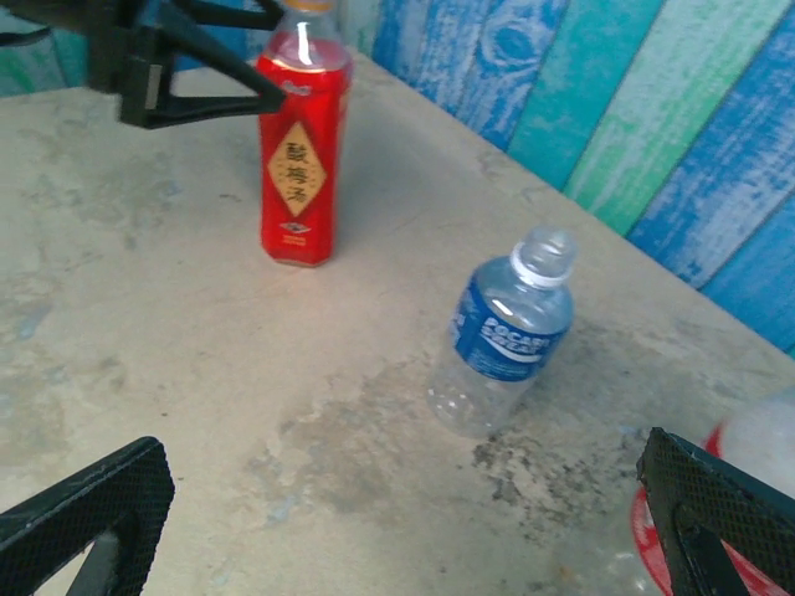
Suppose something hits the red label at 639,514 on the side opposite the blue label at 501,350. Does the red label at 639,514 move left or right in the image?
Left

Between the claim that the red label at 639,514 is further left than the blue label at 501,350 and the claim that the blue label at 501,350 is further left than the red label at 639,514, which is mistaken, the second claim or the first claim?
The first claim

Rotating the picture 90 degrees counterclockwise, which would sit farther right, the red label at 639,514 or the blue label at 501,350?
The red label

Working up from the photo's lower edge, would the blue label at 501,350 be met later than the red label at 639,514?
Yes

